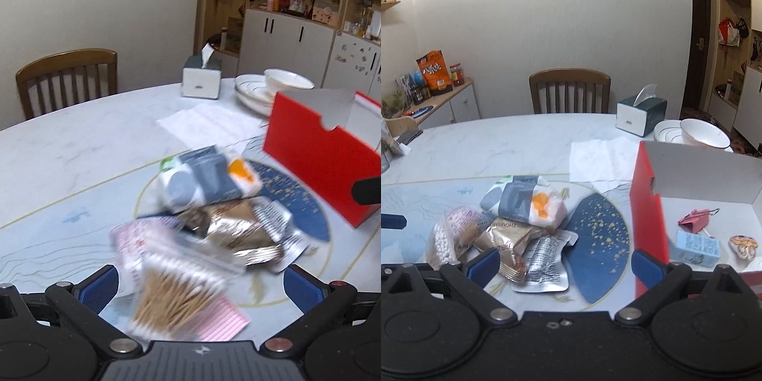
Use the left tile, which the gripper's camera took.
Input: How far is the spot at (129, 305) from the red box at (321, 160)? Roughly is fine. Tell me briefly.
Output: About 30 cm apart.
Input: Which is at a greater distance from the camera, the red box at (321, 160) or the spot at (129, 305)? Tell me briefly.
Output: The red box at (321, 160) is farther.
Input: depth from camera for the spot at (42, 208)
Roughly is fine. Tell me briefly.
Output: It's roughly 31 cm from the lens.
Input: Is the spot at (227, 260) or is the spot at (152, 152) the farther one from the camera? Tell me briefly.
Output: The farther one is the spot at (152, 152).
Input: The spot at (151, 26) and the spot at (168, 223): which one is nearer to the camera? Tell me briefly.
Output: It looks like the spot at (168, 223) is nearer.
Input: distance from the spot at (168, 223) to the spot at (42, 208)? Roughly is fine. Tell me briefly.
Output: Roughly 18 cm.
Input: What depth does the camera see the spot at (140, 86) at? Roughly is fine. Tell me briefly.
Output: 129 cm from the camera.
